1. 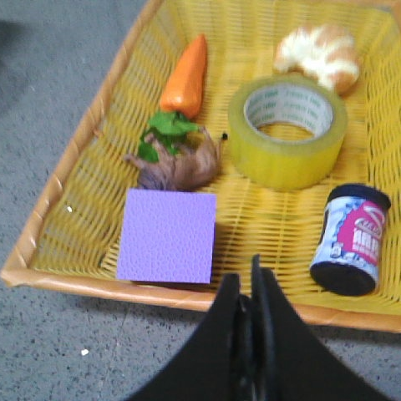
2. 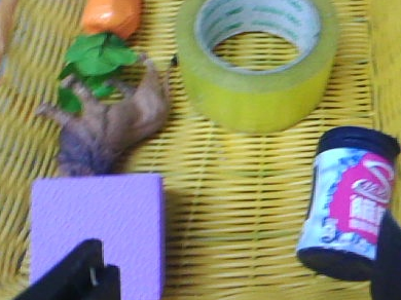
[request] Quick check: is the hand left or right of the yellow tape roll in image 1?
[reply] Left
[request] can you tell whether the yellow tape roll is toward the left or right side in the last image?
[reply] Right
